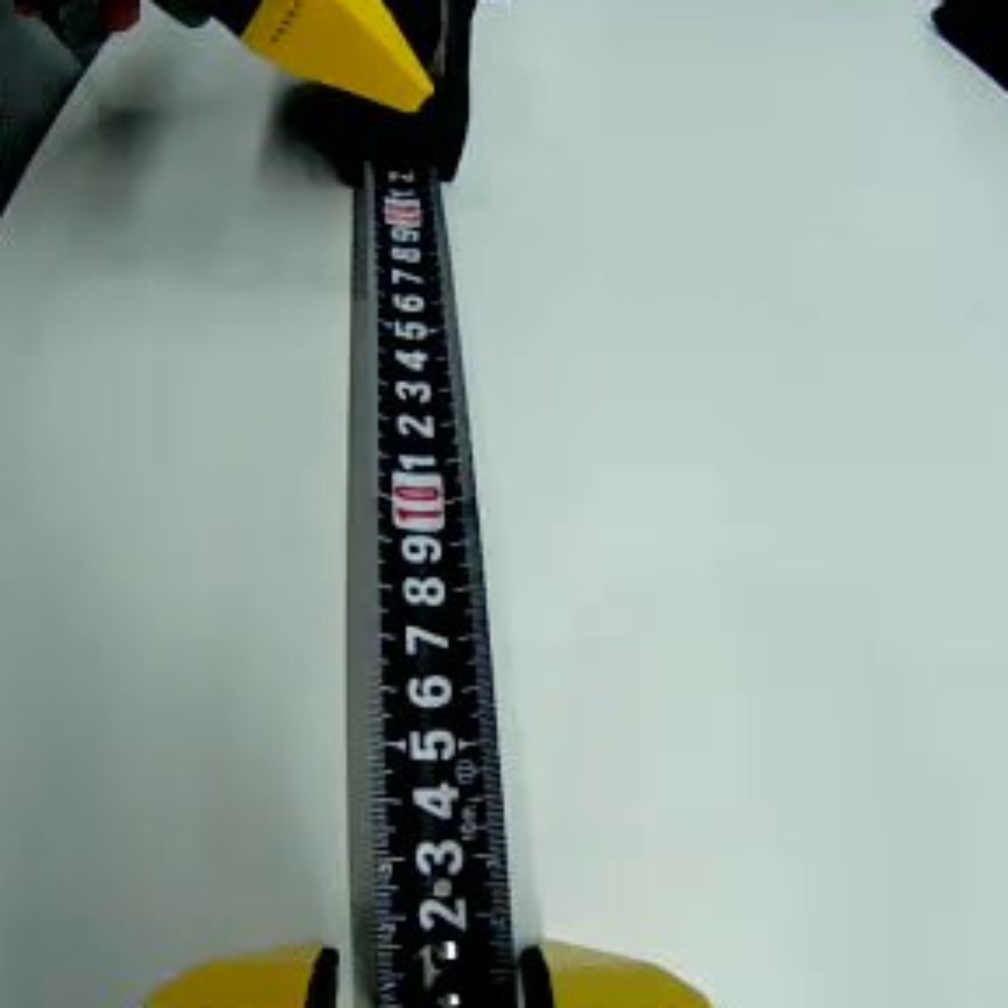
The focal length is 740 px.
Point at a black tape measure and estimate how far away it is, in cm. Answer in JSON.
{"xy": [435, 862], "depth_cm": 12.2}
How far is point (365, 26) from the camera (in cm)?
13.8
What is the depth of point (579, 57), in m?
0.250
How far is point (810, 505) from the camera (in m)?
0.160
